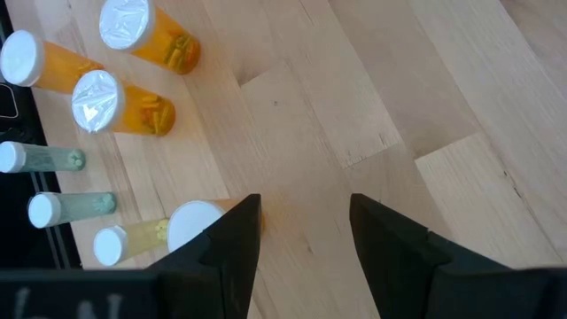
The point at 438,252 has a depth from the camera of 2.5 in.
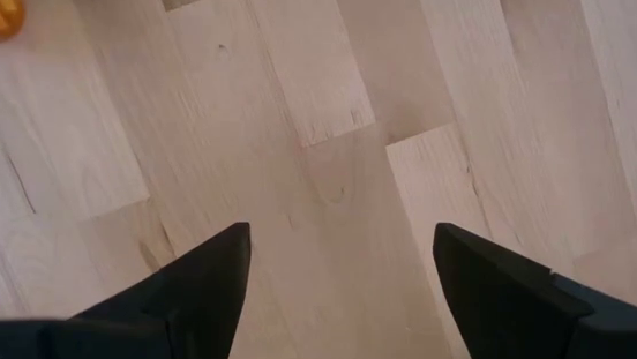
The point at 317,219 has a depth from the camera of 9.0 in.
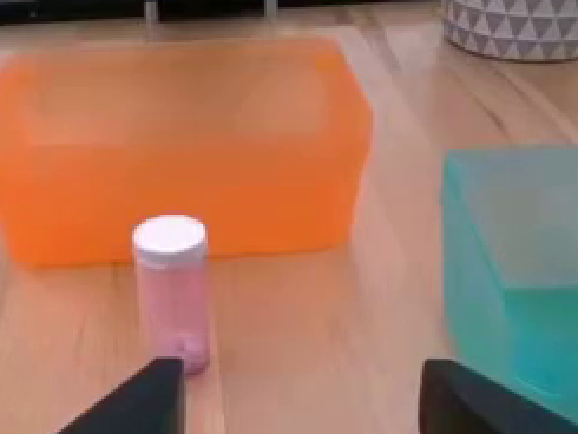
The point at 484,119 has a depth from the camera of 20.3 in.
